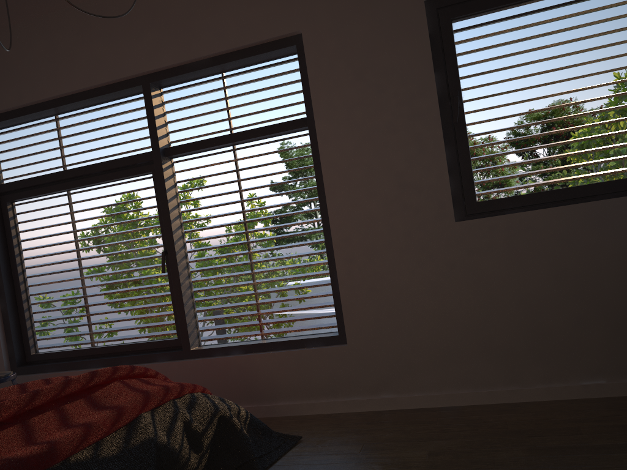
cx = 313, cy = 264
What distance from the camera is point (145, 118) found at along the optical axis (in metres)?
3.80

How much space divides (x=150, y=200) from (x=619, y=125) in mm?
2957

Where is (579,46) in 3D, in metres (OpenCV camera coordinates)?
(1.45, -1.19, 2.95)

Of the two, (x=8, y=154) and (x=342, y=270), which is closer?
(x=342, y=270)

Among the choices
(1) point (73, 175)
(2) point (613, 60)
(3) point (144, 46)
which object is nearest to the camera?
(2) point (613, 60)

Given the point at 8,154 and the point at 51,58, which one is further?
the point at 8,154

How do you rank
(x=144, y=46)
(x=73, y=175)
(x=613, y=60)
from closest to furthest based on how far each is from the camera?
(x=613, y=60) → (x=144, y=46) → (x=73, y=175)

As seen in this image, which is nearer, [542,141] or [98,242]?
[542,141]

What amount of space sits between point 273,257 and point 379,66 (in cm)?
136

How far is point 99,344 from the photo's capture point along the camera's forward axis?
13.2 feet

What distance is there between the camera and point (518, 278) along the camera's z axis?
9.97 ft

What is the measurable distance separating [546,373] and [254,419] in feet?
5.37

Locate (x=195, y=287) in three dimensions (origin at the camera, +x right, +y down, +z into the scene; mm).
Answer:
(-822, 161, 3779)

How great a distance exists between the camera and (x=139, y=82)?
365 cm

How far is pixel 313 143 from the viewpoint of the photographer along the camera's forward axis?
336 centimetres

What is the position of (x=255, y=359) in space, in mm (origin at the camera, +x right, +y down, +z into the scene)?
(-378, 612, 3503)

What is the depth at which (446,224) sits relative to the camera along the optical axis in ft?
10.2

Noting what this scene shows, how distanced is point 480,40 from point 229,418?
97.3 inches

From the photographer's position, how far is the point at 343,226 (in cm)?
329

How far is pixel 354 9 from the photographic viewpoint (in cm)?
318

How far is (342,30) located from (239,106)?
0.84 m

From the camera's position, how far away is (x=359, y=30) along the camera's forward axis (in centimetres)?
319

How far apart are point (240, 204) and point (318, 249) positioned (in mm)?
623
